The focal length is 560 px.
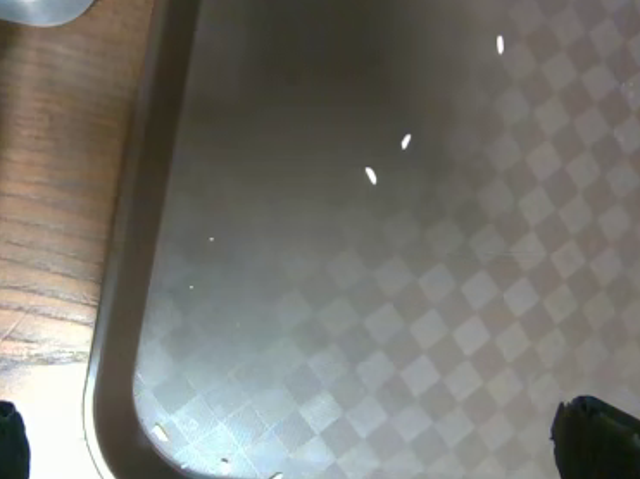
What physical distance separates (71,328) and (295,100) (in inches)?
4.29

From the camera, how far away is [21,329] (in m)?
0.18

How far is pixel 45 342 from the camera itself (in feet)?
0.60

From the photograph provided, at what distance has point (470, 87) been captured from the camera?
209 mm

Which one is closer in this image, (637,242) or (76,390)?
(76,390)

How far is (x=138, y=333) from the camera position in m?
0.19

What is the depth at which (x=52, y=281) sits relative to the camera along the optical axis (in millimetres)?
182

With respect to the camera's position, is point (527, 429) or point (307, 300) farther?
point (527, 429)

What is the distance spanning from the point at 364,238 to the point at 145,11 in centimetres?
10.8

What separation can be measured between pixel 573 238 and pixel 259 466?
0.15 m

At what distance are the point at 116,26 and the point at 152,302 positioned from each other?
93mm

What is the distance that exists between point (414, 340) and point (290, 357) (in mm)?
47

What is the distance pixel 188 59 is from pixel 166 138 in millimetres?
28

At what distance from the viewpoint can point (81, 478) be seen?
0.19 m

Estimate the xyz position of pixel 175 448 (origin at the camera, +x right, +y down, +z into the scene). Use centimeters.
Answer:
(-5.0, 7.2, 19.1)

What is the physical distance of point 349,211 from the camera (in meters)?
0.20

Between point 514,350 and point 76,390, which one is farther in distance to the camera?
point 514,350

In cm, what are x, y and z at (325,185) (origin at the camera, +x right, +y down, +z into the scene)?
(0.1, -1.9, 19.9)

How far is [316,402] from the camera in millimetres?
202

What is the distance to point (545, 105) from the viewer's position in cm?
21.7

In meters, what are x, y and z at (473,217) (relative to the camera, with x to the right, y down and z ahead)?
(0.057, -0.008, 0.213)
